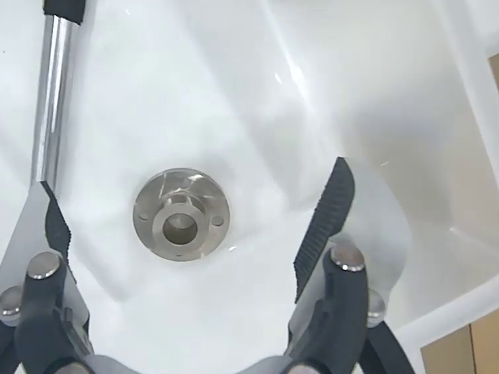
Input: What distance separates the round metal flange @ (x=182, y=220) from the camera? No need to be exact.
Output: 19 cm, roughly.
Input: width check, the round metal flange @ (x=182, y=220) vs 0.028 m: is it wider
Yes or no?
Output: Yes.
